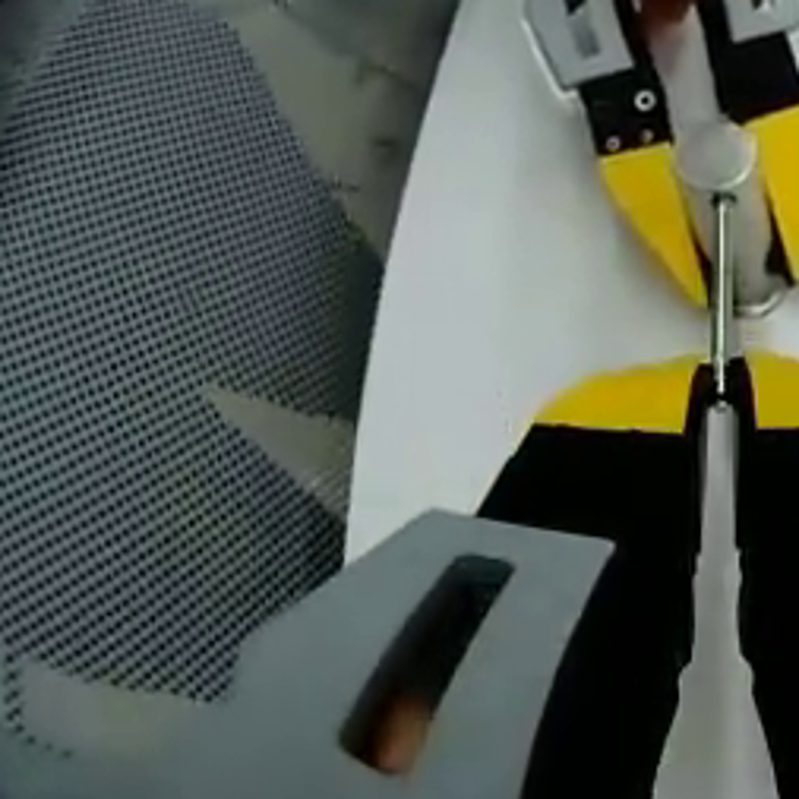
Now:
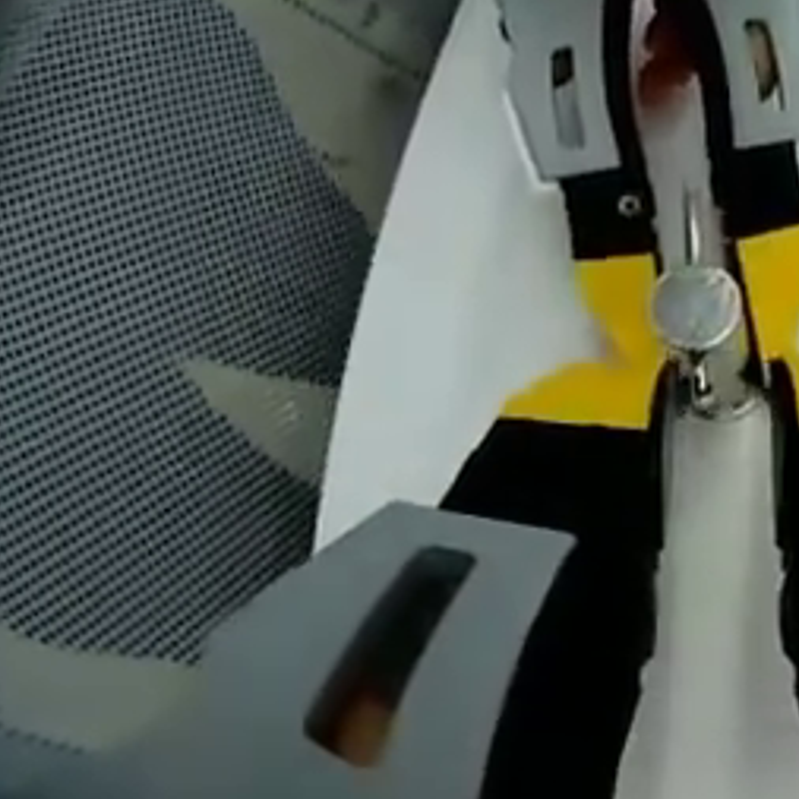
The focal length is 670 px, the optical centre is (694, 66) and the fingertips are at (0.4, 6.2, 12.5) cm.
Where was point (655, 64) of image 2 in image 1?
[652, 10]
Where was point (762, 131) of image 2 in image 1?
[756, 26]
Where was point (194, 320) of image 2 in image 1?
[209, 343]
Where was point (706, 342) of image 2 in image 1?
[731, 182]
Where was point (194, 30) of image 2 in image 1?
[204, 50]
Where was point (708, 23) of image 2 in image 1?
out of view
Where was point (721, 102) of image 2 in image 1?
[717, 10]
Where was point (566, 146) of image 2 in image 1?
[583, 55]
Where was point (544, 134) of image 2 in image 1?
[562, 48]
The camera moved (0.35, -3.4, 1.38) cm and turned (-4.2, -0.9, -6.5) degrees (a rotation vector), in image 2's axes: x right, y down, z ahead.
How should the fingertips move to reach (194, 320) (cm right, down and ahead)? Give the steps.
Match in image 1: (209, 343)
Lens distortion: too large to triangulate
Depth by eye ≈ 18.3 cm
Right of the camera ≈ -18.6 cm
Down from the camera ≈ 9.4 cm
From the fingertips = (right, down, depth) - fingertips = (-18.6, 9.4, 18.3) - (0.4, 6.2, 12.5) = (-19.0, 3.2, 5.8) cm
Between the fingers? no
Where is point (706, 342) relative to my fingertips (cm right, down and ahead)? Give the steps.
Match in image 1: (731, 182)
Lens distortion: too large to triangulate
Depth by eye ≈ 12.5 cm
Right of the camera ≈ 0.2 cm
Down from the camera ≈ 5.5 cm
From the fingertips = (right, down, depth) - fingertips = (0.2, 5.5, 12.5) - (0.4, 6.2, 12.5) = (-0.2, -0.7, 0.0) cm
Between the fingers? yes
